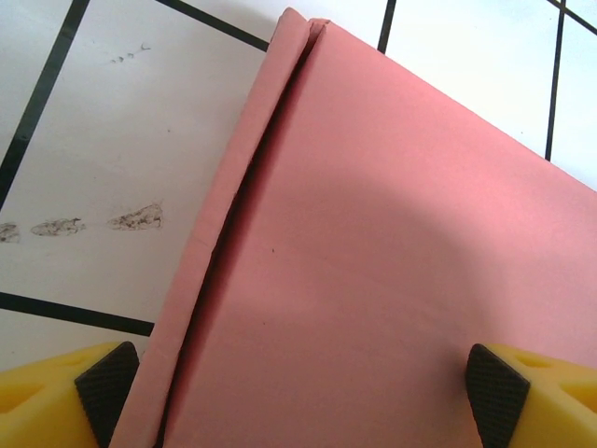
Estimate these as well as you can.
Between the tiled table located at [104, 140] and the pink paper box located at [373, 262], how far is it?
8.4 cm.
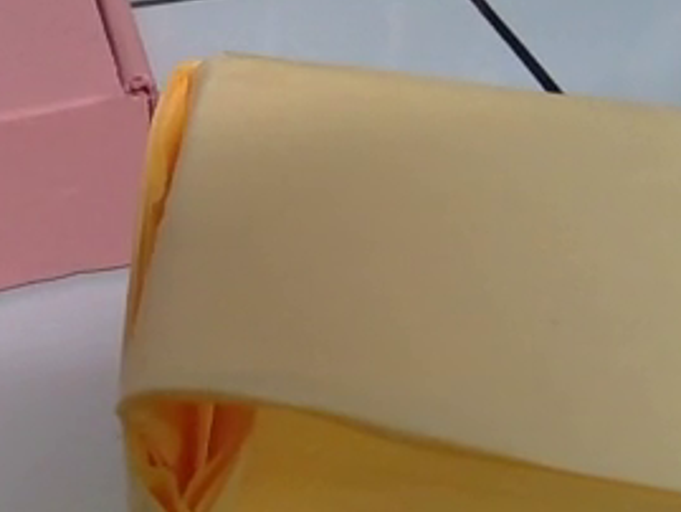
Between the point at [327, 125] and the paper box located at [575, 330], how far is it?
2.3 cm.
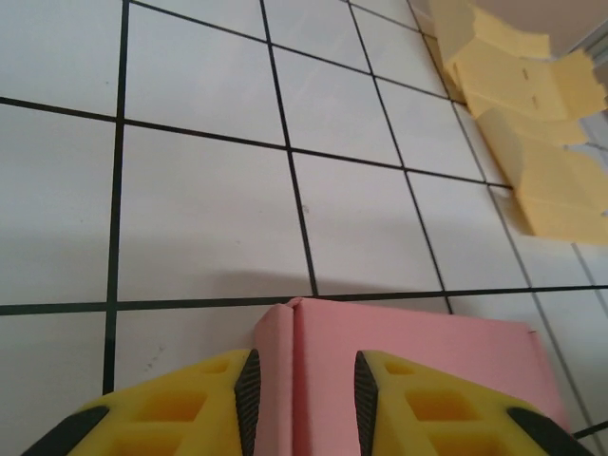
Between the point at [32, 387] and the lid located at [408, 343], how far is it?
14.7 cm.
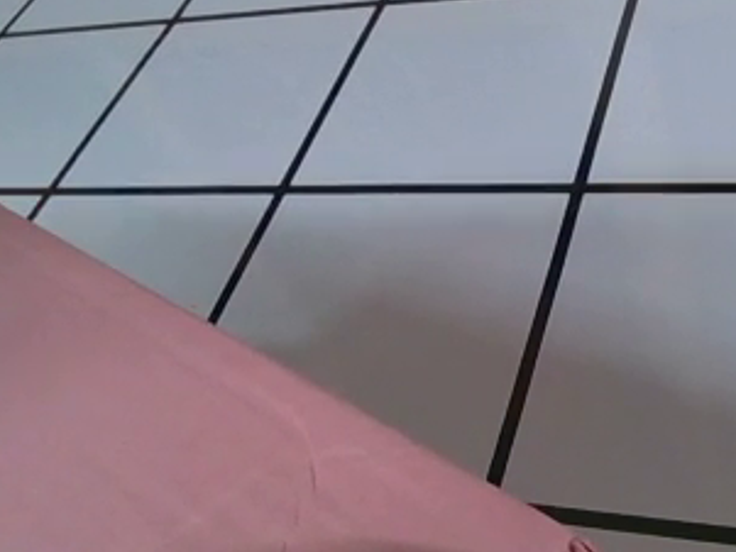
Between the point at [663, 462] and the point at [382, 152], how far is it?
14.7 cm.
